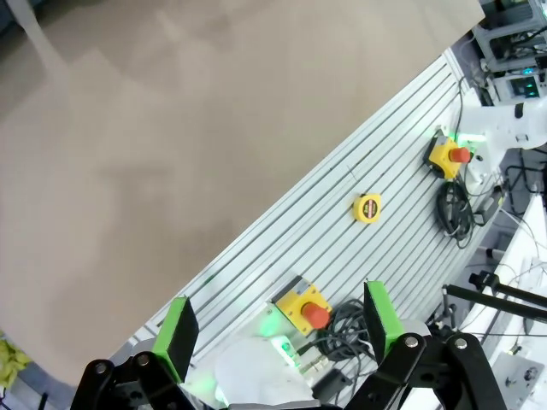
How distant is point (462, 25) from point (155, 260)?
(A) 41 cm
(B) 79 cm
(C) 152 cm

B

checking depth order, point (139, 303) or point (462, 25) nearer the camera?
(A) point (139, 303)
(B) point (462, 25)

A

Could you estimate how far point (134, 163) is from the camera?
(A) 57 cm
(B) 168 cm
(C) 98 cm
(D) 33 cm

D

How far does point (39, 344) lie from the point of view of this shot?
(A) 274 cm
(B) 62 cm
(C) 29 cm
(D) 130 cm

C

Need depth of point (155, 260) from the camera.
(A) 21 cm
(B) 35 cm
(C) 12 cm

B

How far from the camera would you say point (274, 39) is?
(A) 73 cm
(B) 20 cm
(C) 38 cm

C

